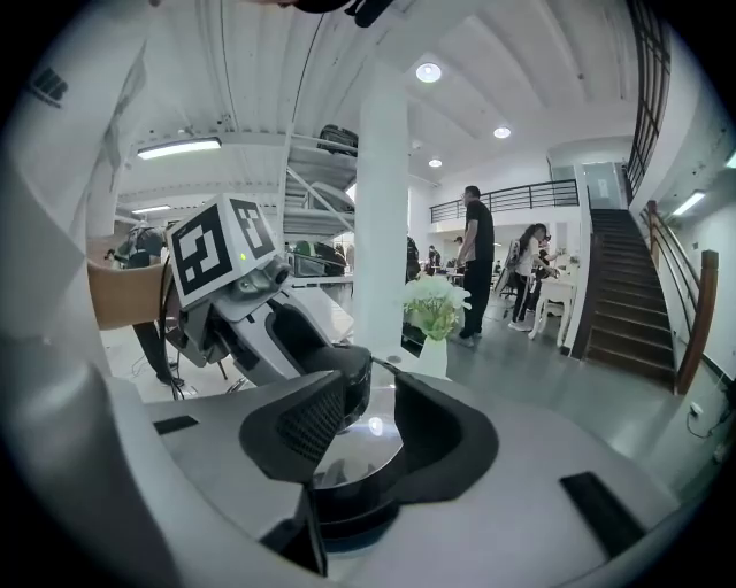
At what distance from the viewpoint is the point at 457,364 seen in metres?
1.50

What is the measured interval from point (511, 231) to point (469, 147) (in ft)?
11.81

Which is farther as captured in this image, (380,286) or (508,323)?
(508,323)

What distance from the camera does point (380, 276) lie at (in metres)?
0.97

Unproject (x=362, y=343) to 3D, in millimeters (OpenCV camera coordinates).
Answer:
(-44, 340, 1028)

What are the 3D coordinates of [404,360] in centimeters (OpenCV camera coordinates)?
(13.7, 29.0, 66.5)

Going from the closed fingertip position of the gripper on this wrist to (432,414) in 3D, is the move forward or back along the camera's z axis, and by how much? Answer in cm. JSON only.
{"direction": "back", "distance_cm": 4.0}

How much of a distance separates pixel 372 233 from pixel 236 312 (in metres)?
0.88

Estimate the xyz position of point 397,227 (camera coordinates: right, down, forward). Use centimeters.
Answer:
(15.5, -34.3, 95.8)

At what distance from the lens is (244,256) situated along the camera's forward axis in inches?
4.15

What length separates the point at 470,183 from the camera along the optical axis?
19.096 feet

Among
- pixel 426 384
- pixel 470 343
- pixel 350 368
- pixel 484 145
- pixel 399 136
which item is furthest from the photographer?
pixel 484 145

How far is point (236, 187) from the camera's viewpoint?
3.24 m

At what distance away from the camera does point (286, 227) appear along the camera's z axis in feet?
4.65

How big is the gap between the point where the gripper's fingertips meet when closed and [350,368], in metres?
0.05

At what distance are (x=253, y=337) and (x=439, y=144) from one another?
791.6 centimetres

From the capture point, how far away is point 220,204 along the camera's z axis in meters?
0.09

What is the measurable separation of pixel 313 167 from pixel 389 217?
2.566 ft

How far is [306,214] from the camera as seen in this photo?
104.9cm

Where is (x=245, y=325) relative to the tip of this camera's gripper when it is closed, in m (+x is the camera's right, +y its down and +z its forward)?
(-0.088, -0.024, 0.009)

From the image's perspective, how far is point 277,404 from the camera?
2.55 inches

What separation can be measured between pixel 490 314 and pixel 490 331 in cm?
89.1

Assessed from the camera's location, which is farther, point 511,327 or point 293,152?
point 511,327

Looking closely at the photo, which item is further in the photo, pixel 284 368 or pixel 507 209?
pixel 507 209

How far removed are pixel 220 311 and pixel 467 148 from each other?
327.96 inches

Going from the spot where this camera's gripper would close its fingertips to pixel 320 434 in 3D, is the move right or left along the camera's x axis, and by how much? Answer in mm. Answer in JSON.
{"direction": "left", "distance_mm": 19}

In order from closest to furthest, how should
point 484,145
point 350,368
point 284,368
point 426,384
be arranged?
1. point 426,384
2. point 284,368
3. point 350,368
4. point 484,145
